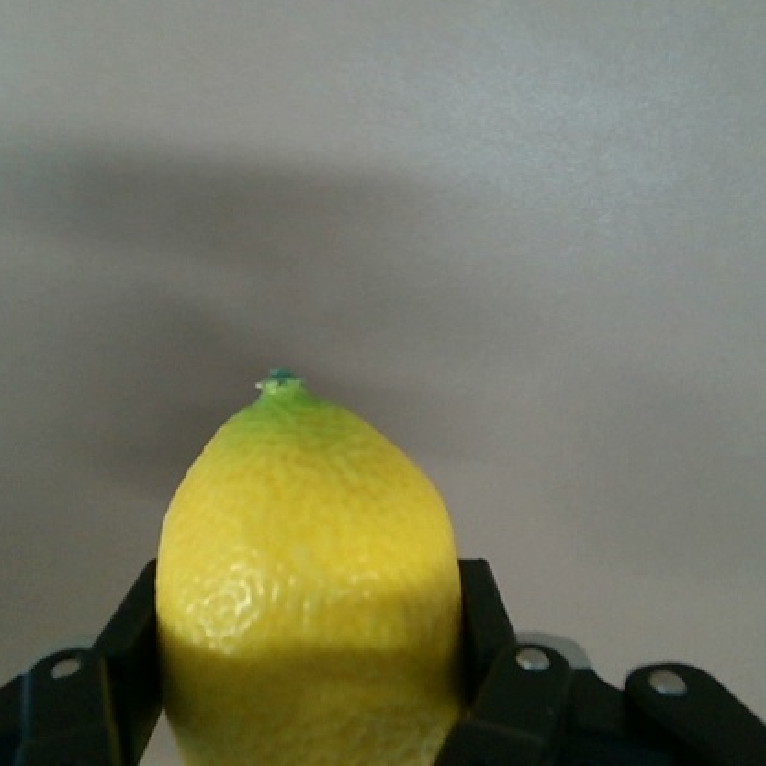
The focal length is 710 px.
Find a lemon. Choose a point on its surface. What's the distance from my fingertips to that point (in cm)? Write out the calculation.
Where the fingertips would meet: pixel (319, 586), depth: about 16.4 cm
Lemon: pixel (311, 572), depth: about 11.2 cm
Ahead = object depth - fingertip depth = 11.2 - 16.4 = -5.2 cm
Right of the fingertips: about 0.2 cm
Down from the fingertips: about -2.1 cm
Distance = sqrt(ahead^2 + right^2 + down^2) = sqrt((-5.2)^2 + 0.2^2 + (-2.1)^2) = 5.6 cm
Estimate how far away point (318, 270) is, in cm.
28.5
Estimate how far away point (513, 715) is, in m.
0.10
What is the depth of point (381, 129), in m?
0.27
